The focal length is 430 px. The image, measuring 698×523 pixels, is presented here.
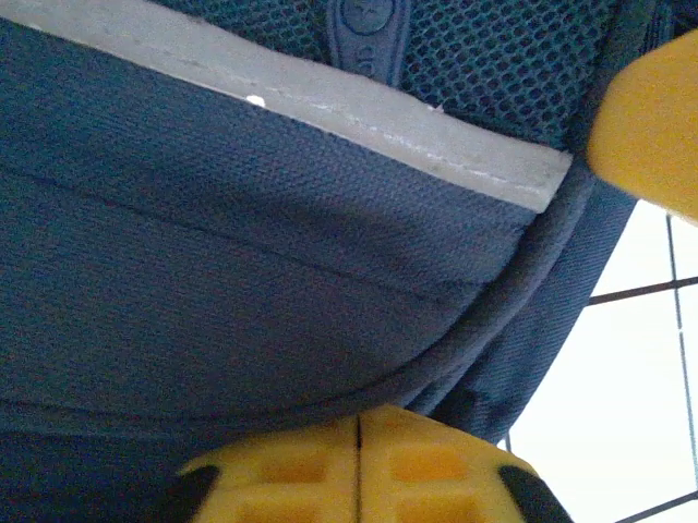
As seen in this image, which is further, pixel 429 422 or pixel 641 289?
pixel 641 289

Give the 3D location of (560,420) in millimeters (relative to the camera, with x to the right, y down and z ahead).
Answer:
(90, 66, 181)

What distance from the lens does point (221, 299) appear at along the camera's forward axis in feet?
0.272

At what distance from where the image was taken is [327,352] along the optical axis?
0.086 m

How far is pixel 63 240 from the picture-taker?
3.13 inches

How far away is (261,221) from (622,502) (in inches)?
8.24

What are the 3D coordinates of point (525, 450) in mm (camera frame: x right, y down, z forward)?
(73, 77, 176)

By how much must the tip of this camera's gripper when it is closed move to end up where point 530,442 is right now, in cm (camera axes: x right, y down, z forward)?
(7.4, 4.0, 8.3)

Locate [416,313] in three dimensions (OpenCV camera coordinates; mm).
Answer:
(14, 10, 86)

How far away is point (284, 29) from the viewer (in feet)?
0.276

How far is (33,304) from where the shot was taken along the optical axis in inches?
3.12

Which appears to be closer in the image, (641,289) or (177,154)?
(177,154)

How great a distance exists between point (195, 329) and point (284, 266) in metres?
0.021

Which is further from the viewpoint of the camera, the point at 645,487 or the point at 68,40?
the point at 645,487

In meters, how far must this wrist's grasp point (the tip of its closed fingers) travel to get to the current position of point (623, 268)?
0.159

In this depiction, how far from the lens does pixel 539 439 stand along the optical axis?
178mm

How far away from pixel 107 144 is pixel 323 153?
39mm

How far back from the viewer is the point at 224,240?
0.272 ft

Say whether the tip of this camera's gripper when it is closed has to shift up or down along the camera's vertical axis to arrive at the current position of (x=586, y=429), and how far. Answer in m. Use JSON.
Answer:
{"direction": "down", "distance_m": 0.037}

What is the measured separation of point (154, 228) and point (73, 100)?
0.025 metres

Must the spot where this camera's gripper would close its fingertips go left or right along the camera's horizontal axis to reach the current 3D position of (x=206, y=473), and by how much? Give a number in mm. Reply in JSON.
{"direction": "left", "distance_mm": 22}

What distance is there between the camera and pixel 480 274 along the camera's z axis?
0.085 meters

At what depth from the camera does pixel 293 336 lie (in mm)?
85
